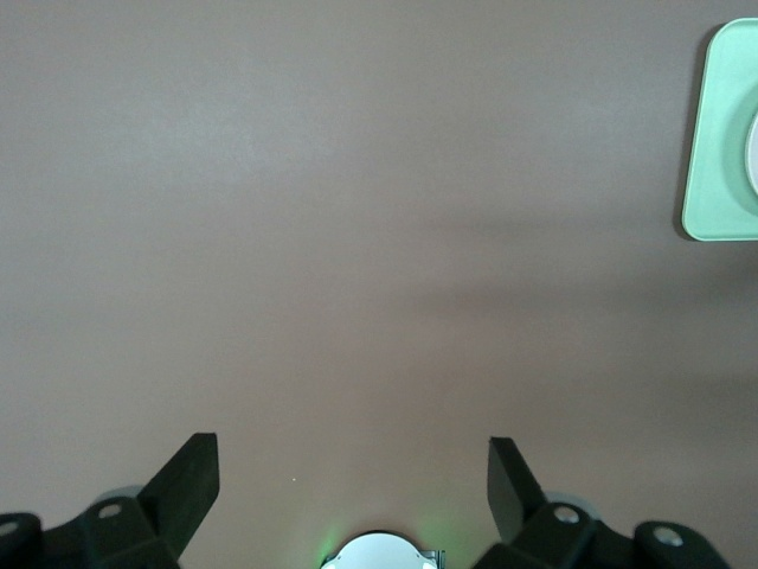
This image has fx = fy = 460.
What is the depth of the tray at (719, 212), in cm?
56.3
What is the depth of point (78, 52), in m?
0.551
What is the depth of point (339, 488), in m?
0.703
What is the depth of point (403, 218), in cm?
60.4
